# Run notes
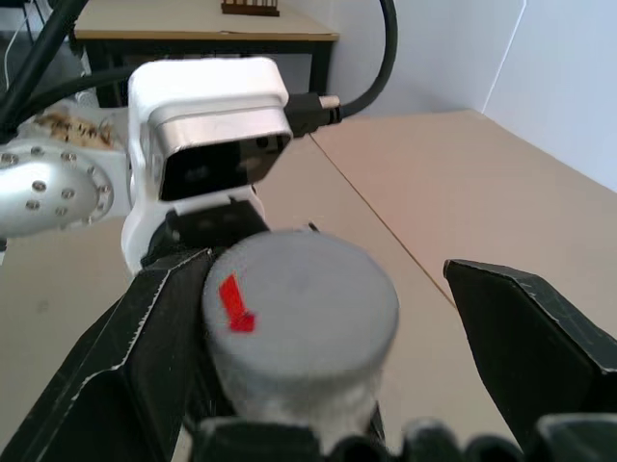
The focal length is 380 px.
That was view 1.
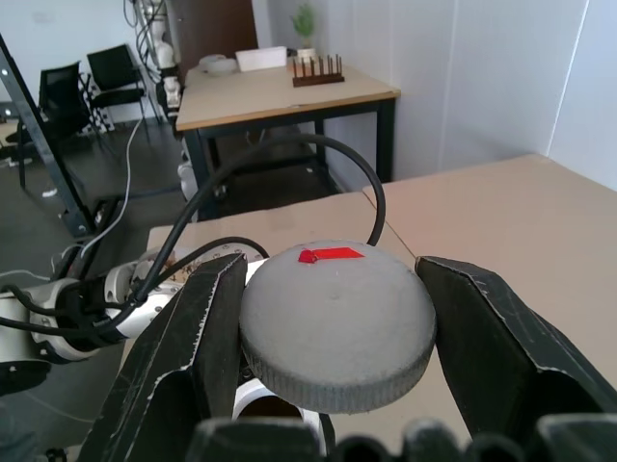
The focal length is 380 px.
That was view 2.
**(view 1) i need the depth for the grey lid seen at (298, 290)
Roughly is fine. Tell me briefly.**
Looks like 9 cm.

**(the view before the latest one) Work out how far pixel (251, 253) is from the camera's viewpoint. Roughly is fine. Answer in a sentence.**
It's about 10 cm away.

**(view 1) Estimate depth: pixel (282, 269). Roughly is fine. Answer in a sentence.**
The depth is 9 cm.

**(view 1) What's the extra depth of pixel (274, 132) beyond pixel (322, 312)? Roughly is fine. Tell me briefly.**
Something like 3 cm.

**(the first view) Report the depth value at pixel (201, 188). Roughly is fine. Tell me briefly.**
Approximately 13 cm.

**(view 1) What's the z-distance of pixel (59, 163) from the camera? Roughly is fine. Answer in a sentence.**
It's roughly 17 cm from the lens.

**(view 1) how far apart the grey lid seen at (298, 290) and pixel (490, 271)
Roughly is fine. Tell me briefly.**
approx 4 cm

